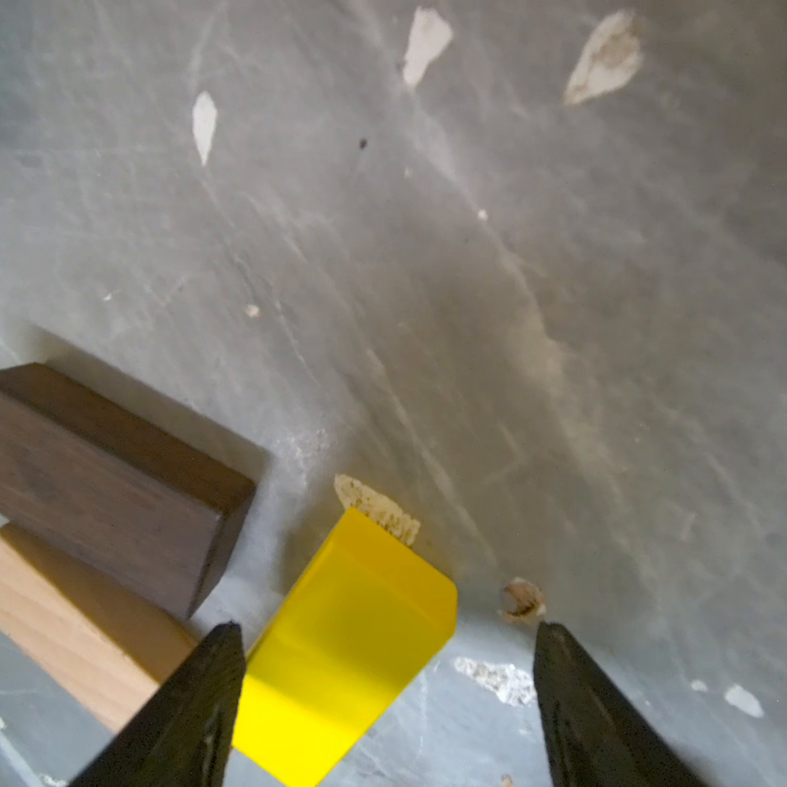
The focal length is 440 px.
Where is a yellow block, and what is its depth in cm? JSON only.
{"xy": [351, 646], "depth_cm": 9.0}
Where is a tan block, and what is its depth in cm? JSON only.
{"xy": [63, 621], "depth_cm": 10.5}
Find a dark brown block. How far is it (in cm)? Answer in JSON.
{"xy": [105, 477], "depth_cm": 9.1}
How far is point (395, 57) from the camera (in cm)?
7.6
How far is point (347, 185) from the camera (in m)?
0.082
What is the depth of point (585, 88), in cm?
7.2
